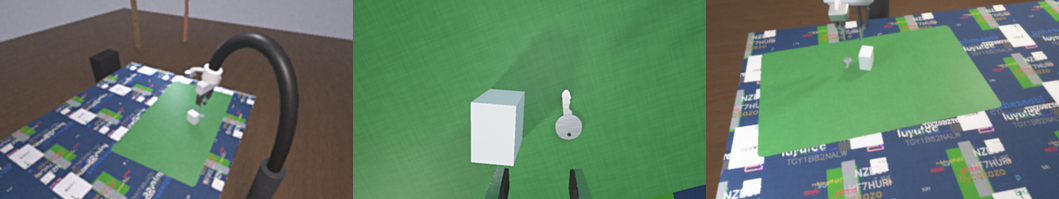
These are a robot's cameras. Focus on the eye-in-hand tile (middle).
<question>Would you say the block near (497,126) is behind the key near (568,120), depth-wise, from the camera's view? True or false?</question>
<answer>false</answer>
<question>Would you say the spot at (413,155) is behind the spot at (692,62), depth-wise, from the camera's view? True or false?</question>
<answer>true</answer>
<question>Would you say the spot at (354,8) is behind the spot at (486,126), depth-wise, from the camera's view? True or false?</question>
<answer>true</answer>
<question>Along the viewing direction, how far away is the spot at (466,110) in centimeters? Roughly is fine.</question>
<answer>23 cm</answer>
